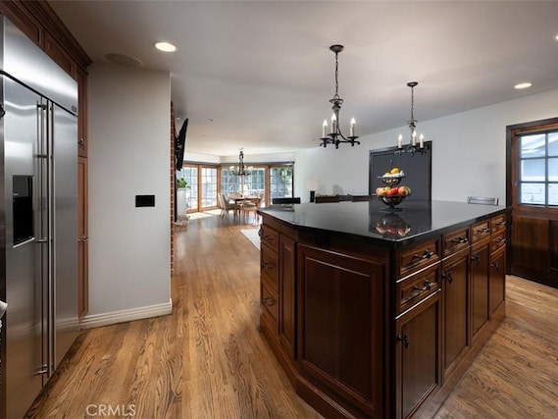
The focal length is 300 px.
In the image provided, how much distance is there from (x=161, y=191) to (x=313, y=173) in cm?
699

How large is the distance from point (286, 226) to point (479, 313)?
1.53 m

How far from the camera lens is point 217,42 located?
2.33 m

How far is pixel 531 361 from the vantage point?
6.56 ft

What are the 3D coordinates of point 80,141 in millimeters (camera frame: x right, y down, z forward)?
(-1545, -529, 2429)

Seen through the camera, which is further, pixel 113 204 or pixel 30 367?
pixel 113 204

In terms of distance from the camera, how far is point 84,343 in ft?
7.73

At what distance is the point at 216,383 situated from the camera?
1.86m

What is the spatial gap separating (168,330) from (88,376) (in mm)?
674

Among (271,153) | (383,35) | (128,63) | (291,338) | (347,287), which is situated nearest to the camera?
(347,287)

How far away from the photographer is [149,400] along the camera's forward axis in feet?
5.66

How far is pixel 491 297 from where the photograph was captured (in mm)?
2277

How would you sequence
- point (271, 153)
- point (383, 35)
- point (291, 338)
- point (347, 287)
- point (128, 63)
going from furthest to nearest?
point (271, 153)
point (128, 63)
point (383, 35)
point (291, 338)
point (347, 287)

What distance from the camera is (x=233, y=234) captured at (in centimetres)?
720

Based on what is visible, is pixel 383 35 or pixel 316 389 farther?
pixel 383 35

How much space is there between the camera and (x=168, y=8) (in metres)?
1.88

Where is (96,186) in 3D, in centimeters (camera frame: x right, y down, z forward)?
(-155, -19, 264)

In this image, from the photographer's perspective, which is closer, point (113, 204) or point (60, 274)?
point (60, 274)

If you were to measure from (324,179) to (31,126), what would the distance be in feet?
25.3

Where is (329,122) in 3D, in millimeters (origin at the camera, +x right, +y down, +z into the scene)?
(957, -1620, 5566)

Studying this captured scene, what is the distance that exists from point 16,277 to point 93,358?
40.3 inches

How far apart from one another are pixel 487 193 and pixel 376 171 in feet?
8.74

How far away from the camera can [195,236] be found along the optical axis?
6874 millimetres
